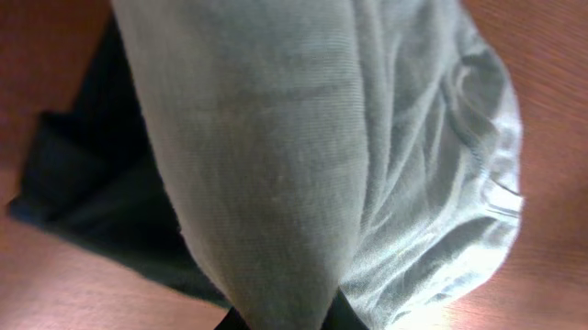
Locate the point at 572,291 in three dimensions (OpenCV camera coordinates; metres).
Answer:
(0.331, 0.150, 0.353)

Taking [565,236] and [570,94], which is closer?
[570,94]

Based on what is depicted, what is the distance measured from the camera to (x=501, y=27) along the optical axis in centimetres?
24.7

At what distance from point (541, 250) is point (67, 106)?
0.477m

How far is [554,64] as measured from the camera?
0.263 m

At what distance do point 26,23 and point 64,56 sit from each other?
0.092ft

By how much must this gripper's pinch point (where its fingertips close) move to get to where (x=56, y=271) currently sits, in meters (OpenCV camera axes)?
(-0.208, 0.060, 0.163)

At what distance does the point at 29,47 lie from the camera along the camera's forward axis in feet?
0.678

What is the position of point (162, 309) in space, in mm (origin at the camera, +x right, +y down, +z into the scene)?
(-128, 138, 284)

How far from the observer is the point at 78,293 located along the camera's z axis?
0.268m

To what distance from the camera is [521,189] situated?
11.73 inches

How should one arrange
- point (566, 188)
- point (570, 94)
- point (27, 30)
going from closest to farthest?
point (27, 30) < point (570, 94) < point (566, 188)

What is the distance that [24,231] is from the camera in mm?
244

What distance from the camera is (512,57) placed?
0.256m

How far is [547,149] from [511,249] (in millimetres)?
112

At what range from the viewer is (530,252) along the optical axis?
0.325 m

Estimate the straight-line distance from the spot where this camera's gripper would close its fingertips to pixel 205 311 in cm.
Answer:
24.1

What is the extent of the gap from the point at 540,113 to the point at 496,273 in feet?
0.579

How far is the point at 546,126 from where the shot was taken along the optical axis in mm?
281

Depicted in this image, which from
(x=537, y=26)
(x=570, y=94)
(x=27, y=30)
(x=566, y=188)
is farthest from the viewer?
(x=566, y=188)

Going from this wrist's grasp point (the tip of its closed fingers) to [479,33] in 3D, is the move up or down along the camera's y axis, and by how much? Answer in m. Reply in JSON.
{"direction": "up", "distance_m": 0.144}

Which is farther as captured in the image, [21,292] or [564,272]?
[564,272]

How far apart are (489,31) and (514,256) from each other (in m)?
0.238

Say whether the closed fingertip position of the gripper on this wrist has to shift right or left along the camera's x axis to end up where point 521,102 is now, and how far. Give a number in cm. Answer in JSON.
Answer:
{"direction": "right", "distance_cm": 20.8}

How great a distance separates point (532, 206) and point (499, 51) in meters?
0.167

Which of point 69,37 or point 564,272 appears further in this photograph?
point 564,272

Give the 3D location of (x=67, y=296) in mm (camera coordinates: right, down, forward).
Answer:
(-206, 119, 267)
